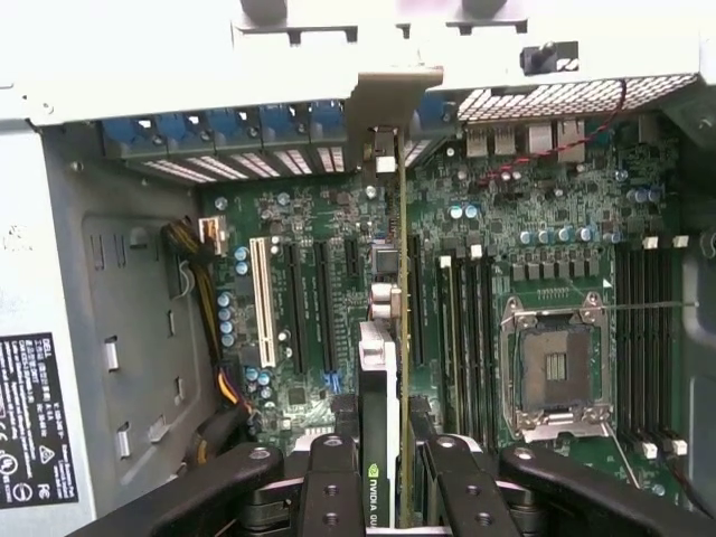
estimated 3D distance, pixel (368,208) to pixel (285,427):
6 inches
farther item, pixel (413,124) vs pixel (368,208):
Pixel (368,208)
Distance (pixel (566,304), pixel (413,124)):
7 inches
pixel (599,220)–pixel (464,377) distance:
6 inches
pixel (20,77) observed depth:
6 inches
pixel (464,377) distance from lens:
12 inches
